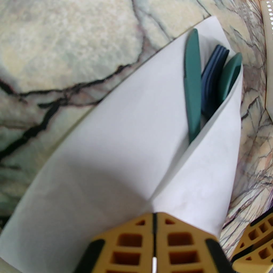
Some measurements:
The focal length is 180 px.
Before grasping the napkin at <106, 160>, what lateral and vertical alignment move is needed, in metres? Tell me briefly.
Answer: Correction is 0.015 meters left and 0.038 meters up.
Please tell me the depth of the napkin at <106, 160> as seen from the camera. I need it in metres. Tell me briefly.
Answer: It's roughly 0.073 meters from the lens.
